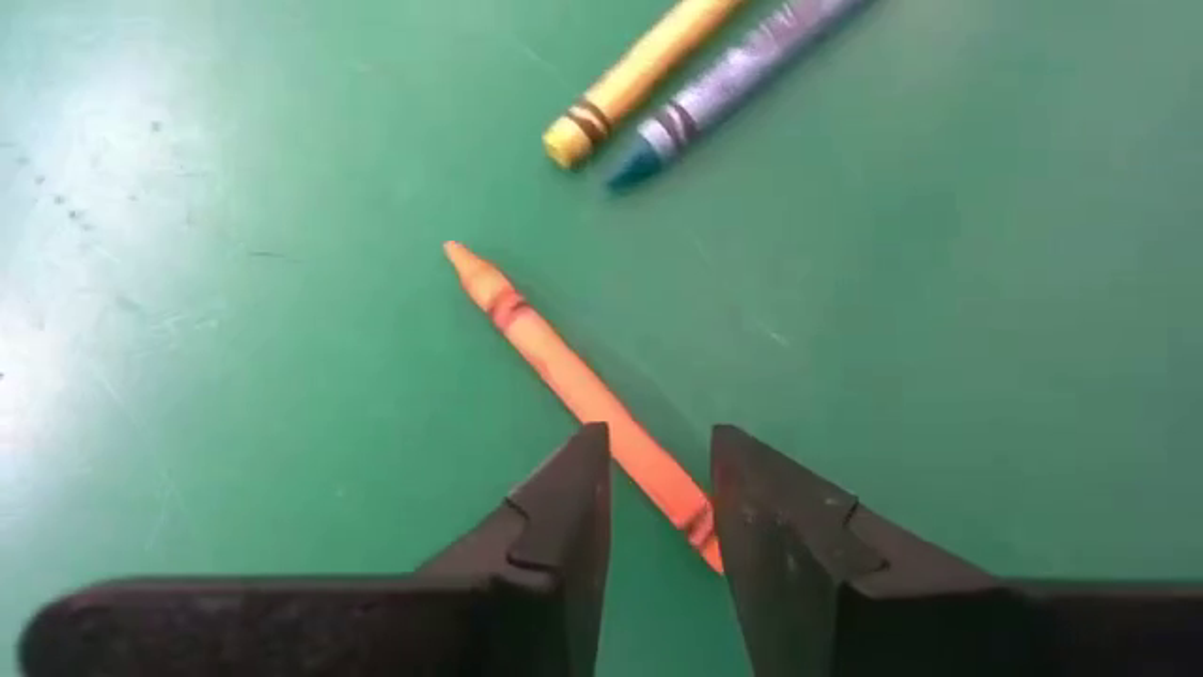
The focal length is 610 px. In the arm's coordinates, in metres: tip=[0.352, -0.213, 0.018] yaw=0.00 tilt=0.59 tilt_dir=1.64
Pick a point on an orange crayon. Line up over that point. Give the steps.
Orange crayon: pixel (585, 388)
Going straight down, the gripper lands at: (661, 455)
Offset right in the image ~ -0.015 m
Offset up in the image ~ 0.014 m
Image right, in the arm's axes = (cos(yaw), sin(yaw)) = (cos(0.00), sin(0.00)) = (1.000, 0.000)
Image up, in the arm's axes = (-sin(yaw), cos(yaw)) = (0.000, 1.000)
Move = offset right * image right + offset up * image up = -0.015 * (1.000, 0.000) + 0.014 * (0.000, 1.000) = (-0.015, 0.014) m
New position = tip + move = (0.352, -0.213) + (-0.015, 0.014) = (0.337, -0.199) m
Length of the move = sqrt((-0.015)**2 + 0.014**2) = 0.021 m
Lined up already (within 0.02 m)? 0.021 >= 0.02, so no
